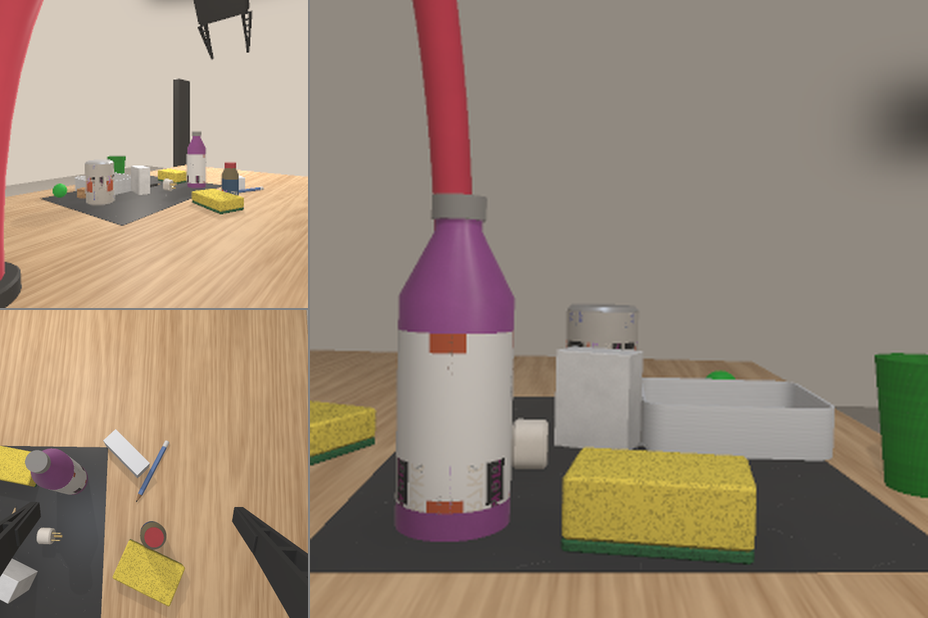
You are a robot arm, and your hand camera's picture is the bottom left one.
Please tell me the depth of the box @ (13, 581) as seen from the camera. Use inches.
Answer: around 15.8 inches
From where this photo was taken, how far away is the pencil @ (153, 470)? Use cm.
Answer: around 51.7 centimetres
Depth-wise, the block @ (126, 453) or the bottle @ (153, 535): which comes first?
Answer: the bottle
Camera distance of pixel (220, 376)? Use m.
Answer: around 0.572 metres
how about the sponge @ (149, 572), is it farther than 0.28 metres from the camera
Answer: yes
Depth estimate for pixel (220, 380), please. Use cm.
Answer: around 57.0 centimetres
